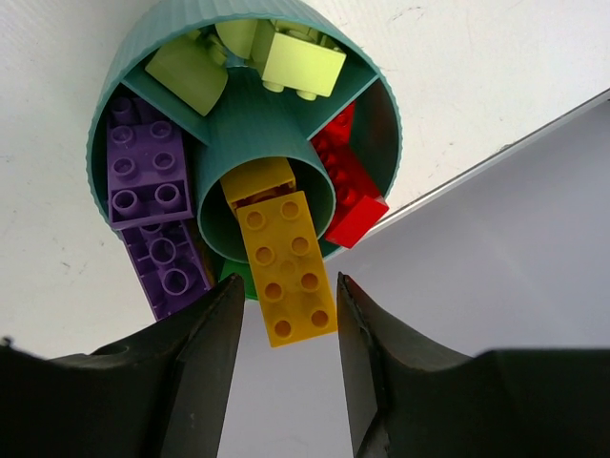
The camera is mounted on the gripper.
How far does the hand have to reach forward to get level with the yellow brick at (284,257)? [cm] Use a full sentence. Only counting the approach direction, the yellow brick at (284,257) is forward of the fingertip plane by 1.4cm.
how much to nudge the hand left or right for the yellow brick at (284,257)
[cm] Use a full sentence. The sideways correction needed to align the end effector with the yellow brick at (284,257) is 0.3cm to the left.
